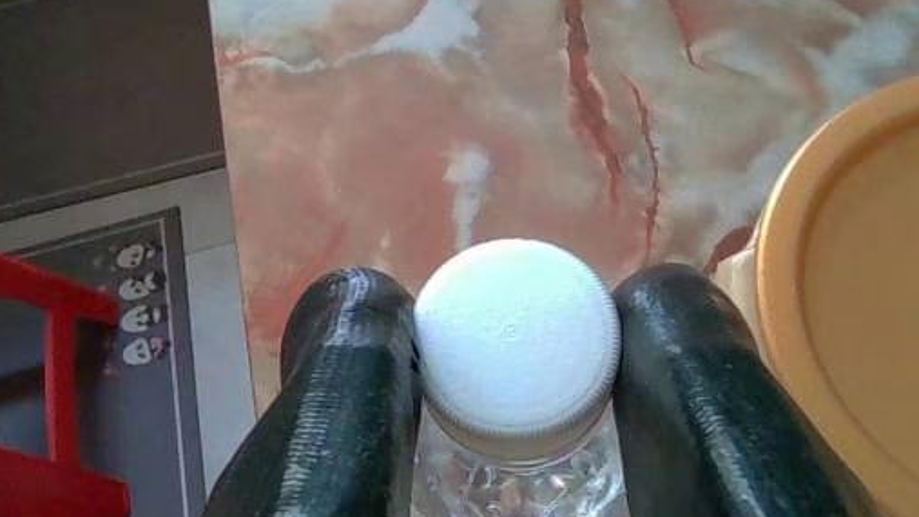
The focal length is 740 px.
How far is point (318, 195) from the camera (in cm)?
26.1
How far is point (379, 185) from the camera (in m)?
0.26
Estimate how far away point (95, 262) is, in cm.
107.8
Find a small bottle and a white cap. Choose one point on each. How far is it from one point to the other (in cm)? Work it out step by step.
Small bottle: pixel (519, 461), depth ≈ 9.5 cm
White cap: pixel (519, 343), depth ≈ 9.3 cm
Difference in the image plane ≈ 1.5 cm
Depth difference = 9.5 - 9.3 = 0.2 cm
Straight-line distance = √(difference in the image plane² + depth difference²) = √(1.5² + 0.2²) = 1.5 cm
